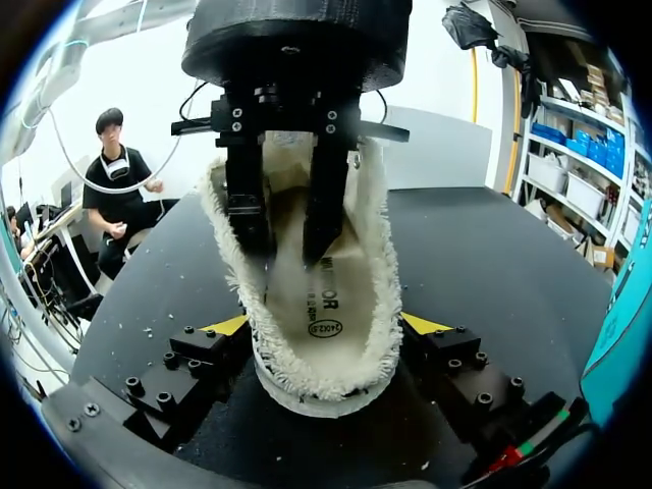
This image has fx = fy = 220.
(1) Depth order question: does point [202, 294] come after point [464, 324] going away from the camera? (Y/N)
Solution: Y
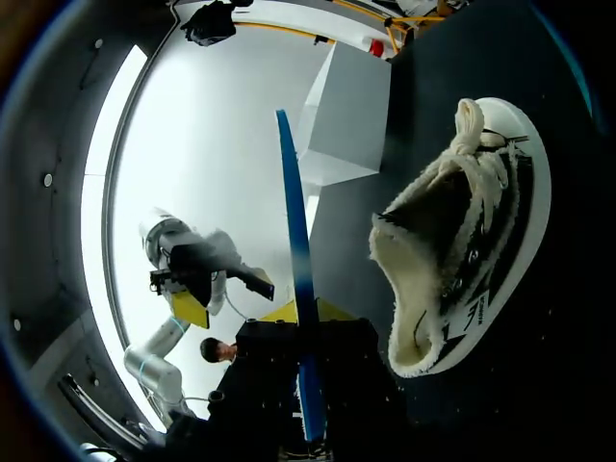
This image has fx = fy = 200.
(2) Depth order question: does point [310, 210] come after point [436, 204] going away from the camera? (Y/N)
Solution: Y
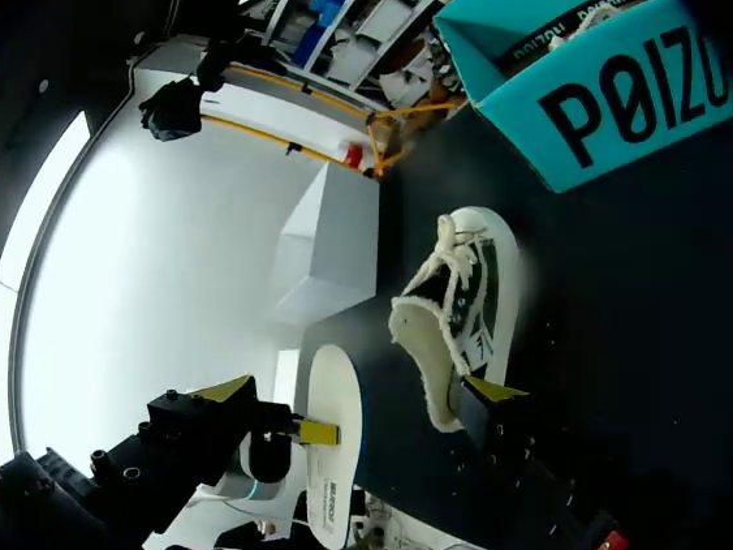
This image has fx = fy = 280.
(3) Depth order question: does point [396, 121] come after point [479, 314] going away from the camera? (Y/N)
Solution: Y
